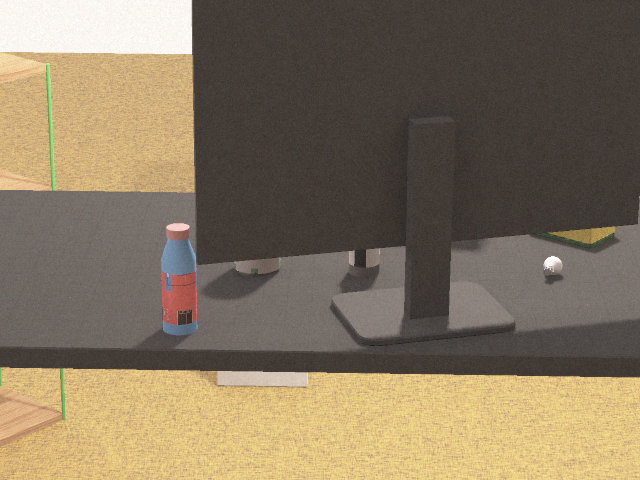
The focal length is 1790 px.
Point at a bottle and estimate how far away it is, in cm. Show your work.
Location: (179, 282)
Edge pixels: (177, 223), (180, 334)
Apparent size = √((180 − 177)² + (334 − 223)²) = 111 px
Physical size ≈ 14.8 cm
Distance from the camera = focal length × physical size ÷ apparent size = 1790 × 14.8 ÷ 111 = 238.7 cm
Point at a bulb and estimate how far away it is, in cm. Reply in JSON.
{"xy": [552, 266], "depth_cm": 254.6}
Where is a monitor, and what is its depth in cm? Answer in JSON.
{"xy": [411, 138], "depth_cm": 230.5}
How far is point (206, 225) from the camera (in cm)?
228.3
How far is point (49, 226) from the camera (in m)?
2.745
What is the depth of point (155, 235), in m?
2.710
